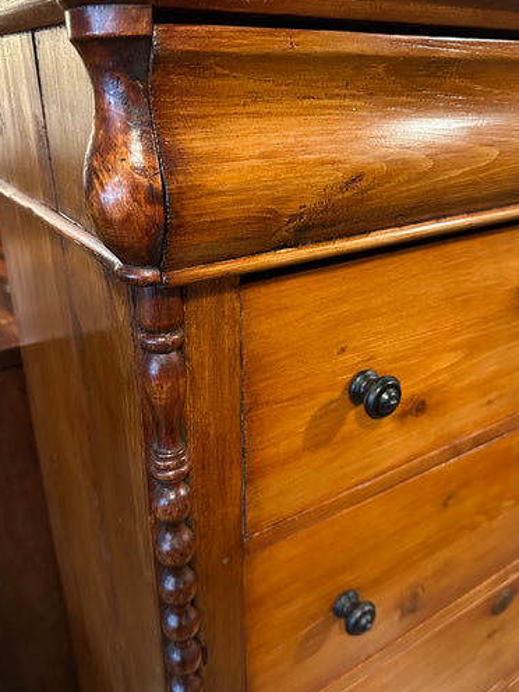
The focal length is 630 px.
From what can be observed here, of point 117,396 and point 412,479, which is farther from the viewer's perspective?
point 412,479

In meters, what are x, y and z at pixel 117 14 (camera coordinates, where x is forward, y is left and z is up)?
(0.31, 0.07, 0.16)

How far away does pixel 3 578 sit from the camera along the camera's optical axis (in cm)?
96

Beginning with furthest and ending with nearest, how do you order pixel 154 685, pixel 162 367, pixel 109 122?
pixel 154 685 → pixel 162 367 → pixel 109 122

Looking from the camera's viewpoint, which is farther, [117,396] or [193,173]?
[117,396]

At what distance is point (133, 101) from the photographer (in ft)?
1.07

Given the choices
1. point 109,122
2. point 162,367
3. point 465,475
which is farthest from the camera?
point 465,475

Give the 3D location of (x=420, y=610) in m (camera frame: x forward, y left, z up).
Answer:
(0.72, -0.18, -0.30)

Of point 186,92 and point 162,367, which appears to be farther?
point 162,367

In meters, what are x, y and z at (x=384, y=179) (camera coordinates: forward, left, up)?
(0.43, -0.09, 0.12)

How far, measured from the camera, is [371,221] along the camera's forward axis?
17.7 inches

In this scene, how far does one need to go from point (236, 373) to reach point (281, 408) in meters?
0.06

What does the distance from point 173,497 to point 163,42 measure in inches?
11.6

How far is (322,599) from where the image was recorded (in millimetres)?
607

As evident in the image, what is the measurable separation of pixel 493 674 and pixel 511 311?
23.1 inches

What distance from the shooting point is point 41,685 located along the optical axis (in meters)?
1.03

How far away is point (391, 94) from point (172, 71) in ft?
0.53

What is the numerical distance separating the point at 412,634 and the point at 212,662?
0.29 meters

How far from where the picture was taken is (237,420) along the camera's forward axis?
47cm

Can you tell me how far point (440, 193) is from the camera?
47 centimetres

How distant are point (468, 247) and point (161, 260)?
31 cm

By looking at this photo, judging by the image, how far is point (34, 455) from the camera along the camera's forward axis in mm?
906

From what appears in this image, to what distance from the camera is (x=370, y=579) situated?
25.3 inches
